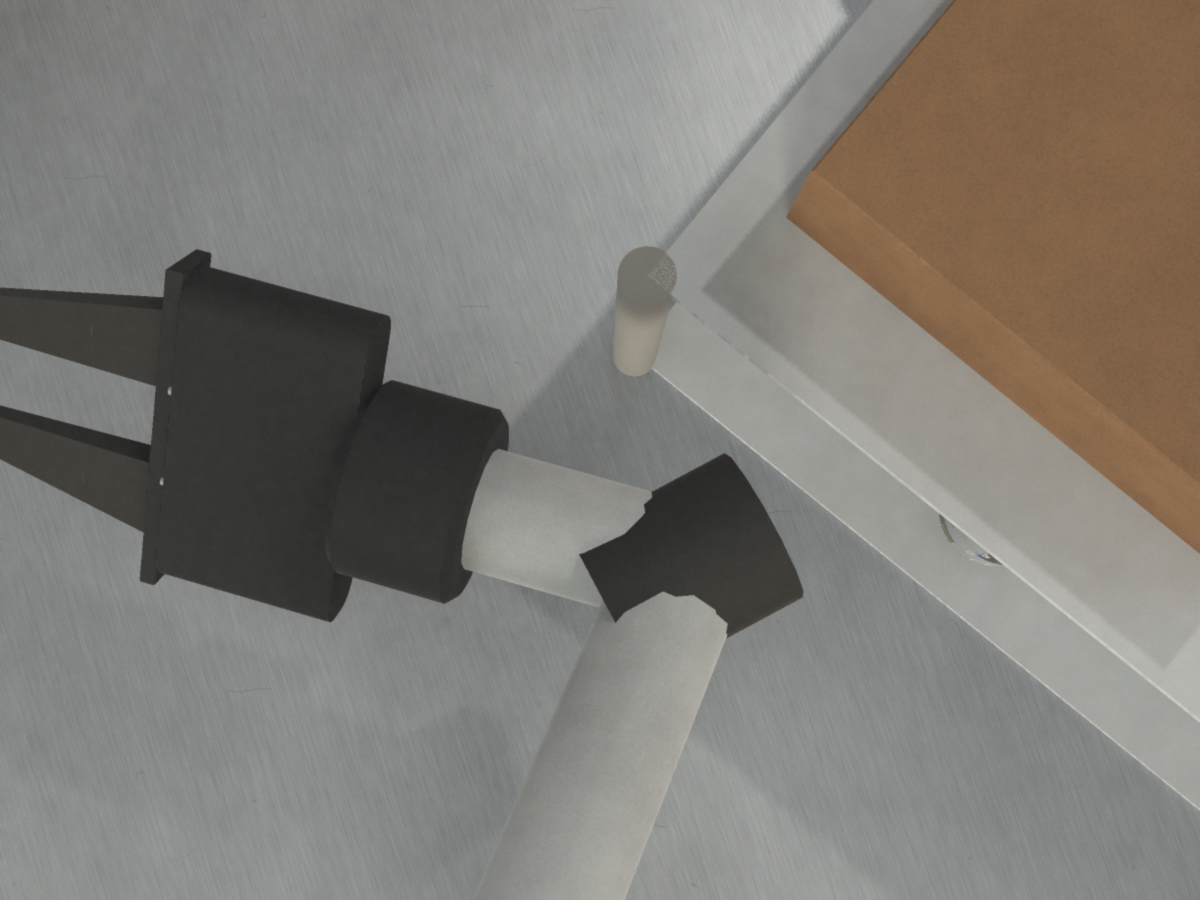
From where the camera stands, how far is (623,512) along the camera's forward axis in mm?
498

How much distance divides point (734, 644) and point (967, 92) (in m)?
0.33

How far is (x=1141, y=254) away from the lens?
48.9 cm

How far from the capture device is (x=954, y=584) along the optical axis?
2.423 feet

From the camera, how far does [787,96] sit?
76.3cm

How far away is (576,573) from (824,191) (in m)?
0.14

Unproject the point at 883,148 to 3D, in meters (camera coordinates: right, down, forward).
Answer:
(0.089, -0.094, 0.491)

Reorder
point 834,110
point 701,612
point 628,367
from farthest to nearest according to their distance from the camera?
point 628,367 → point 834,110 → point 701,612

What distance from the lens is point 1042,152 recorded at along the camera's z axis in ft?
1.61

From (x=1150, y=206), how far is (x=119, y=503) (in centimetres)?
35.3

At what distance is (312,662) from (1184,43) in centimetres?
46.4

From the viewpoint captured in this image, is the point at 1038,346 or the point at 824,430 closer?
the point at 1038,346

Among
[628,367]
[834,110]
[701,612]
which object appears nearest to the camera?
[701,612]

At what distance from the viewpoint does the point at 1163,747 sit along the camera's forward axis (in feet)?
2.40

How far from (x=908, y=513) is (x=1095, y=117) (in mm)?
283

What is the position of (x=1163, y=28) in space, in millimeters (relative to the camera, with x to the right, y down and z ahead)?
(177, -133, 494)

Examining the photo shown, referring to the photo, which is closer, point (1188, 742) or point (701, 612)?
point (701, 612)

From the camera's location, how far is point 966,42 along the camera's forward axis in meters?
0.49

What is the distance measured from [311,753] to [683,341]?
262 mm

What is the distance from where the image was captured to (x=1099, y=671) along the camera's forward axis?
0.73m

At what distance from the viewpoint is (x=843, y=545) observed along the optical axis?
2.446ft

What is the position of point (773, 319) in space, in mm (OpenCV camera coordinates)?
(61, -46, 552)
